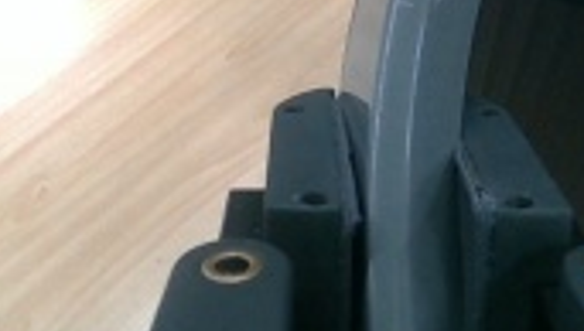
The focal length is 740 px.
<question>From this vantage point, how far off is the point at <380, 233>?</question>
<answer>That's 8.2 cm.</answer>
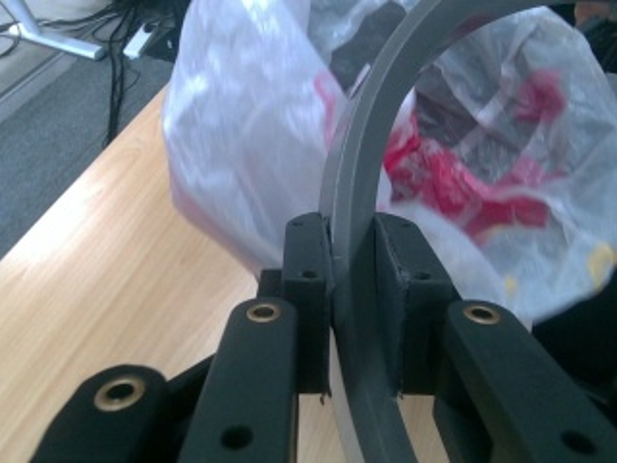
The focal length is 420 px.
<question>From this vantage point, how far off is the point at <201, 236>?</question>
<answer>That's 51.4 cm.</answer>
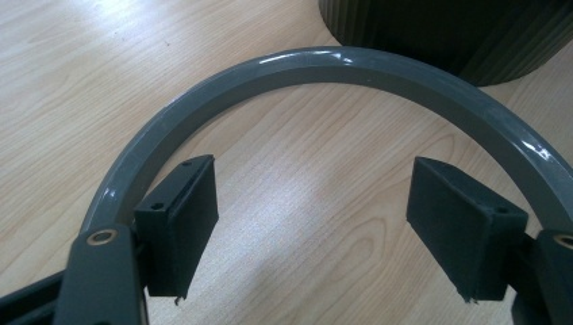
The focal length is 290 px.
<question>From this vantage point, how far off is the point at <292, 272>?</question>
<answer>That's 15.1 cm.</answer>
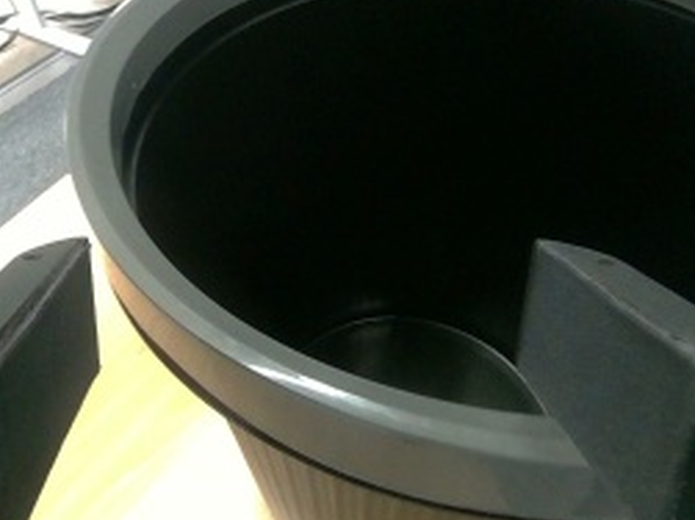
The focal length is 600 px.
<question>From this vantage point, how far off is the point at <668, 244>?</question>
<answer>That's 29.0 cm.</answer>
